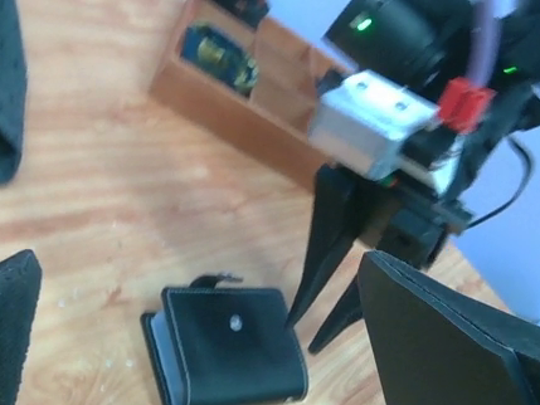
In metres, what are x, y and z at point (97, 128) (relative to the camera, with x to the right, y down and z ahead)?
(-0.144, -0.061, 0.439)

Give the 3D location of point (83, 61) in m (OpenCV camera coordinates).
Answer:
(-0.174, -0.132, 0.487)

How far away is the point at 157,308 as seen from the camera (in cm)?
36.0

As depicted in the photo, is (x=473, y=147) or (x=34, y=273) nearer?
(x=34, y=273)

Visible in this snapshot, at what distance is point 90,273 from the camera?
0.343 m

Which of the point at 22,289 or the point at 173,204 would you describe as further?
the point at 173,204

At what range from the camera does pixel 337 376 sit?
0.430 meters

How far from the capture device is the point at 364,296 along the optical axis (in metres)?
0.152

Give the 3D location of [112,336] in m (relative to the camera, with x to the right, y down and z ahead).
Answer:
(-0.096, 0.082, 0.325)

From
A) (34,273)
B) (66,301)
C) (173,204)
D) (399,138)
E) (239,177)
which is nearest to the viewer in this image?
(34,273)

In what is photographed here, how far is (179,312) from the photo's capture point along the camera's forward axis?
32.9 centimetres

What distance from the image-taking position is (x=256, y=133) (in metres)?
0.541

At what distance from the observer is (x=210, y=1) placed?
629 mm

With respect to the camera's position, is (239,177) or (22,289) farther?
(239,177)

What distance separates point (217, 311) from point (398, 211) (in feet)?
0.440

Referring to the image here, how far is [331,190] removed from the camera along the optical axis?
0.982 ft

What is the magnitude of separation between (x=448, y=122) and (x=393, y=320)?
0.439 ft

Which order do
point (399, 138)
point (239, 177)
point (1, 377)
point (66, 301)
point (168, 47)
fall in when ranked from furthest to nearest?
point (168, 47), point (239, 177), point (66, 301), point (399, 138), point (1, 377)

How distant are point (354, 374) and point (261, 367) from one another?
0.398 feet

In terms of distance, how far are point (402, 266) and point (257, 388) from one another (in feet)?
0.749

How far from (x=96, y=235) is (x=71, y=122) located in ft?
0.370

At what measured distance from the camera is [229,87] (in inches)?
20.37

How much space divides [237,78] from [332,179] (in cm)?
25.1
